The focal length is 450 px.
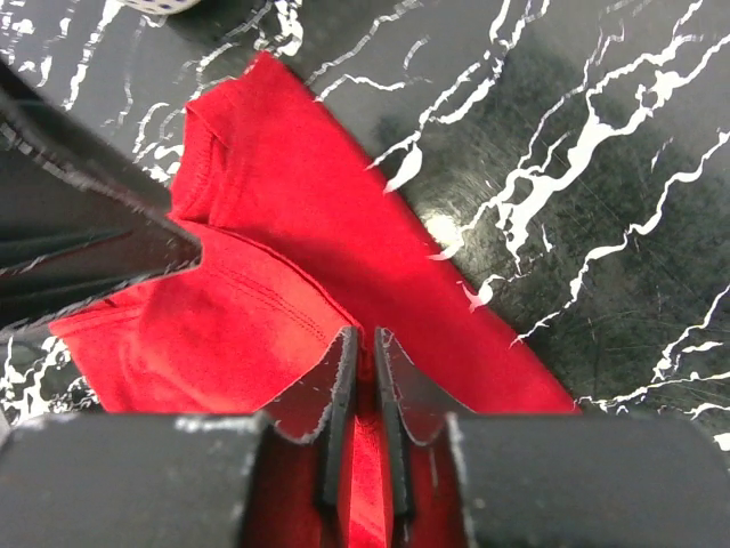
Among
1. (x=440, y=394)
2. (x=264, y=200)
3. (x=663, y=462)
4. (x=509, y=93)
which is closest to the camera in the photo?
(x=663, y=462)

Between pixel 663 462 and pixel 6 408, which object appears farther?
pixel 6 408

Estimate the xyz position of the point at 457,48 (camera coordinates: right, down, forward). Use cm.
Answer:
(4.0, -10.5, 20.3)

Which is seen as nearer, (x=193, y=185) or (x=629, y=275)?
(x=629, y=275)

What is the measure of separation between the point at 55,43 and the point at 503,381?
1.248ft

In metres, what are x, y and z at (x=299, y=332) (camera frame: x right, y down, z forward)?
(-0.034, 0.026, 0.216)

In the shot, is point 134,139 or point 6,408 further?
point 6,408

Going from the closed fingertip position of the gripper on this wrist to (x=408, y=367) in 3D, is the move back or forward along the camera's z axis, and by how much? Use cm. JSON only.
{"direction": "back", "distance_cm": 4.3}

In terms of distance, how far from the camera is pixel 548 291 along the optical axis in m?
0.189

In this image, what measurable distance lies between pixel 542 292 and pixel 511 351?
2.8 centimetres

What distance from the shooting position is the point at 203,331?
22.9 cm

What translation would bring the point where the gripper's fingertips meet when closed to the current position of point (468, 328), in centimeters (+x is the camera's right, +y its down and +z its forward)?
(4.5, 0.2, 4.7)

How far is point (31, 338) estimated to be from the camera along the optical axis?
13.47 inches

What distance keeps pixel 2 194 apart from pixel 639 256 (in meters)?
0.219

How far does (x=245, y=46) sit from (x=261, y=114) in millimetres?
52

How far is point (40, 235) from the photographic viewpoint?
0.468 ft

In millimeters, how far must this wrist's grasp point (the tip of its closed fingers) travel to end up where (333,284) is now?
71

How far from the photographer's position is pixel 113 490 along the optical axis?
3.1cm

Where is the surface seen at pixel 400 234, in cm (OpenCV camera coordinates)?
(1.5, -2.1, 21.0)

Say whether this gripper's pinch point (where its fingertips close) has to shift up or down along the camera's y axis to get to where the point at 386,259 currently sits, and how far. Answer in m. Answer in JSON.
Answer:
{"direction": "up", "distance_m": 0.028}

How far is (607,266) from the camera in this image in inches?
7.09

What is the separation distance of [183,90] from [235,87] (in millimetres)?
57

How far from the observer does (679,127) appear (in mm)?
169

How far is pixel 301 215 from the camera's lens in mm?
228

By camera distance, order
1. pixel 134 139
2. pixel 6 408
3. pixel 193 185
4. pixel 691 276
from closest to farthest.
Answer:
1. pixel 691 276
2. pixel 193 185
3. pixel 134 139
4. pixel 6 408

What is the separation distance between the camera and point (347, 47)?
0.225 meters

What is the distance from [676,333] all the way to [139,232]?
0.208 metres
